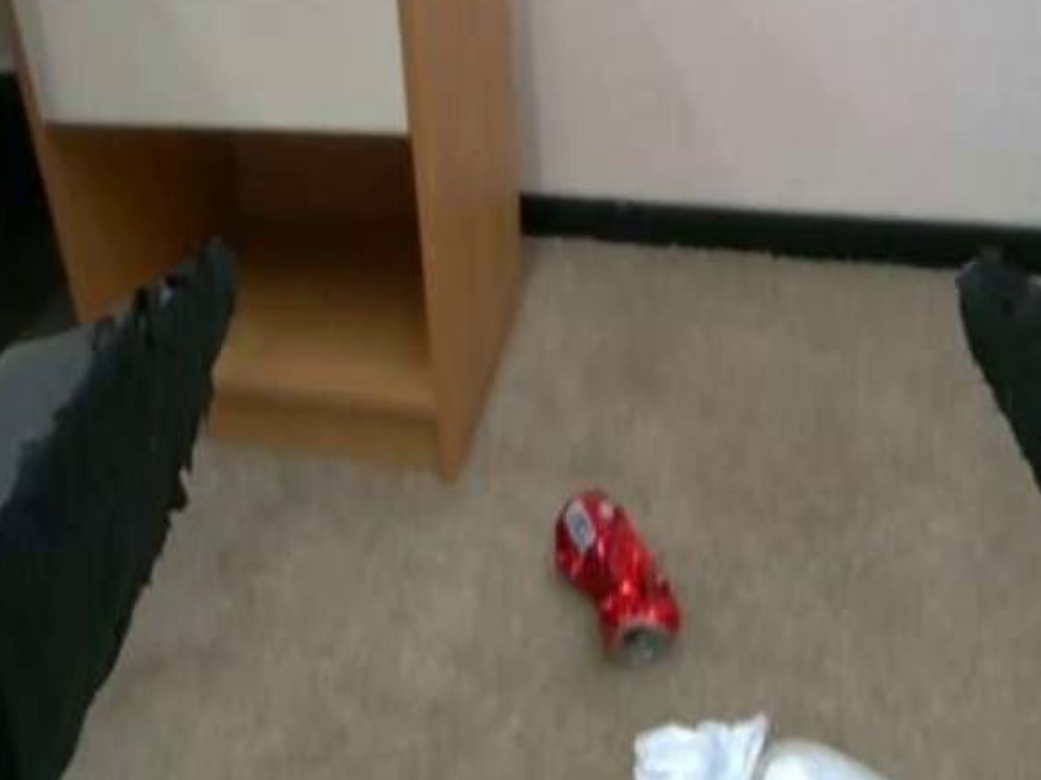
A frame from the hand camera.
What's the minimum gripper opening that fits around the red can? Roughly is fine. 7 cm
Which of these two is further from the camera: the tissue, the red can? The red can
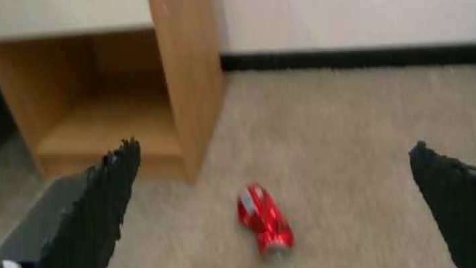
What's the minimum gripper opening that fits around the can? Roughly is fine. 6 cm
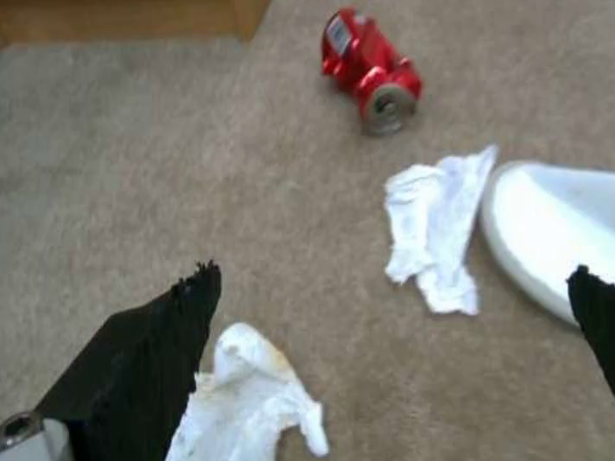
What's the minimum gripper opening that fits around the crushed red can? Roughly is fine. 7 cm
